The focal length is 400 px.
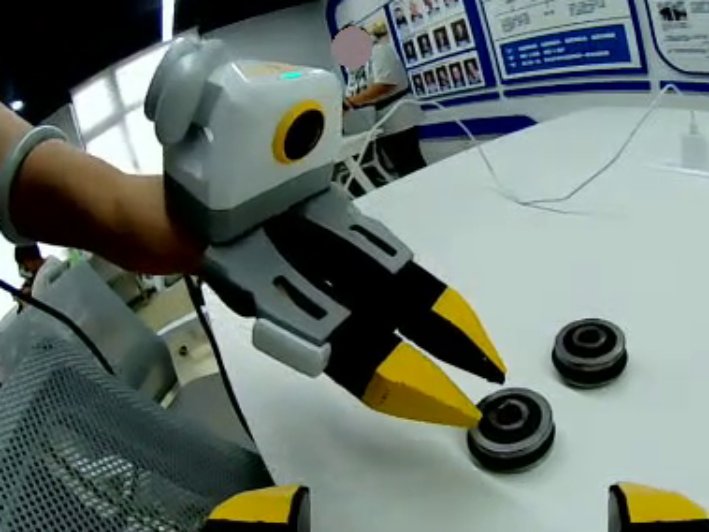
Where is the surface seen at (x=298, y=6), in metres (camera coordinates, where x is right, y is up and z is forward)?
(-0.937, 3.284, 4.281)

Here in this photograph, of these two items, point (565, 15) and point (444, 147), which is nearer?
point (565, 15)

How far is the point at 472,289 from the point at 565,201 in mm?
207

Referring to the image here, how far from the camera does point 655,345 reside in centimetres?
18.4

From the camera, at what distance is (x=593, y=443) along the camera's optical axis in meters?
0.152

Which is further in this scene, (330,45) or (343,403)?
(330,45)

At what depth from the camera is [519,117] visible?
2.647m

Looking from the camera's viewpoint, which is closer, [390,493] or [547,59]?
[390,493]

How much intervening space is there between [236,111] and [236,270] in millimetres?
61

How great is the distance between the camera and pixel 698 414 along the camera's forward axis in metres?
0.131

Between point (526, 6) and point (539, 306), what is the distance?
8.937 ft

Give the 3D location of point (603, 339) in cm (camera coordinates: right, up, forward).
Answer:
(13.4, -3.9, 18.2)

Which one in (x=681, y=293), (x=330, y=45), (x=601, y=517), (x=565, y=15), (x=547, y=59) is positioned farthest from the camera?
(x=330, y=45)

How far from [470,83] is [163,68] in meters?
3.263

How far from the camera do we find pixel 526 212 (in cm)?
43.4

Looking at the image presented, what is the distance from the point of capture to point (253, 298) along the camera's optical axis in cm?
15.3

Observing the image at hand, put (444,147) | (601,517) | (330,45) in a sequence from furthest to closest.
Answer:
(330,45), (444,147), (601,517)

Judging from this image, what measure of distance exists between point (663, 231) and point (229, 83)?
370 mm

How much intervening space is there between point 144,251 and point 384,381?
134mm

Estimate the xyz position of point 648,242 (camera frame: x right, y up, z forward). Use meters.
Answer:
(0.258, 0.027, 0.283)

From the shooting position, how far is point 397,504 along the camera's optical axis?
0.562 ft

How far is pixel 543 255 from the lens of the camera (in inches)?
13.00

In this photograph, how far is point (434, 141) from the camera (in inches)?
145.03
